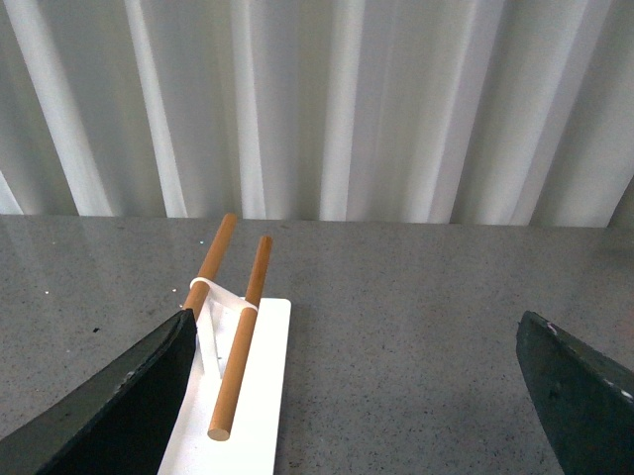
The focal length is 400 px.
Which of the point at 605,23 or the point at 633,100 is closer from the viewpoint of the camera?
the point at 605,23

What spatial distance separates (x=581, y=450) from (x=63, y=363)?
48.3cm

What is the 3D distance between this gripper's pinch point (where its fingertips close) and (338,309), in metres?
0.42

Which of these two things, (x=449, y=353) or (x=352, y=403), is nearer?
(x=352, y=403)

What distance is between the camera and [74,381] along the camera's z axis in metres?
0.41

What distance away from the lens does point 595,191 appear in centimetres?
70.4

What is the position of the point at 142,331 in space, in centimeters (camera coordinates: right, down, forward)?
(-20.8, 10.4, 47.0)

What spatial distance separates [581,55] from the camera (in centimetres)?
56.7

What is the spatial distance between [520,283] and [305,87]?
1.438 feet

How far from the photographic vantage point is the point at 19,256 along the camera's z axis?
0.59 metres

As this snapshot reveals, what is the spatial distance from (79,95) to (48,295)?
0.30m

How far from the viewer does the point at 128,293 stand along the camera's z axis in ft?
1.73

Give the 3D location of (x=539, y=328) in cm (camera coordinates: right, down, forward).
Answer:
(5.2, 2.0, 9.2)

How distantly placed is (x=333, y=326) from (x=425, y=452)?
0.587 feet

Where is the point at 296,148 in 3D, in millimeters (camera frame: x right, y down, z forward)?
(-33, -158, 658)

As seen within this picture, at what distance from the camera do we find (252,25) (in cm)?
52.2

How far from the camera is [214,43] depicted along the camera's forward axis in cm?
57.0

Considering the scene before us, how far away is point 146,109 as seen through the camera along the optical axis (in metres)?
0.62

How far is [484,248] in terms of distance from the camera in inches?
25.91

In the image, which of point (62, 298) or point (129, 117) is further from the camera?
point (129, 117)

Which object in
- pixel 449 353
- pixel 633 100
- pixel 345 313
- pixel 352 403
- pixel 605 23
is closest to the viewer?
pixel 352 403

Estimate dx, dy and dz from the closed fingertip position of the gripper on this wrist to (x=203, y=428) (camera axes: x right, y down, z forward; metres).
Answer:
(-0.113, 0.150, 0.261)

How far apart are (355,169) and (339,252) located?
0.14 metres

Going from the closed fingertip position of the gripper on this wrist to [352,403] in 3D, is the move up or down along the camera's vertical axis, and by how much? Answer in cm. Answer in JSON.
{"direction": "down", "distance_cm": 13.8}

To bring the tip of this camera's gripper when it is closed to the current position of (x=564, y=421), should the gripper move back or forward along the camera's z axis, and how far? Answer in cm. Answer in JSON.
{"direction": "back", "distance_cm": 1.8}

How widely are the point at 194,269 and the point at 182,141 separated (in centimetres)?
21.1

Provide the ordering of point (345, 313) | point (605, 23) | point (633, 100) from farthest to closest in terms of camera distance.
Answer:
point (633, 100) > point (605, 23) > point (345, 313)
